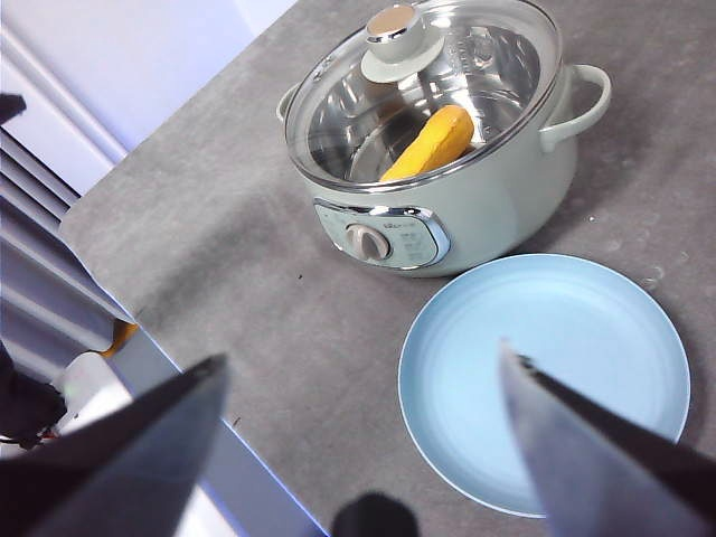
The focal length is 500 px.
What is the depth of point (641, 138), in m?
0.48
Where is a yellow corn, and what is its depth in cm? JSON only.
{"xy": [441, 142], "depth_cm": 45.6}
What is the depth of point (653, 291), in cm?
39.5
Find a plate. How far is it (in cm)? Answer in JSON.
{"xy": [567, 312], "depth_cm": 40.5}
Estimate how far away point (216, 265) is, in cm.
59.9
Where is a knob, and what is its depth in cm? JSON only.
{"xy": [369, 245], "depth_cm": 41.1}
